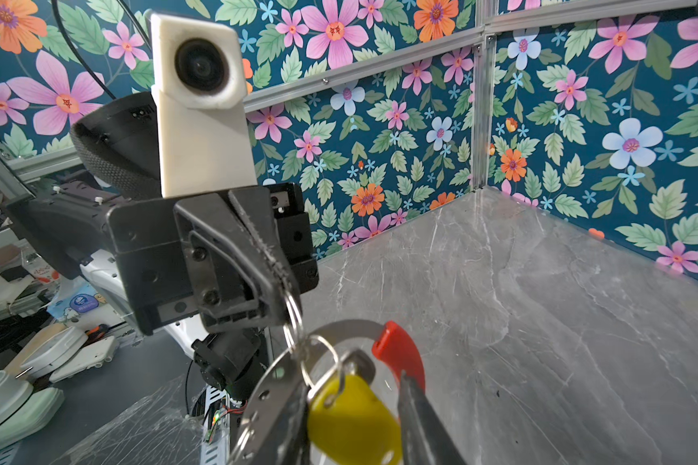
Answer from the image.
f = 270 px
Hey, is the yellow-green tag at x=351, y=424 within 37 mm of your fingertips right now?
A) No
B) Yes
B
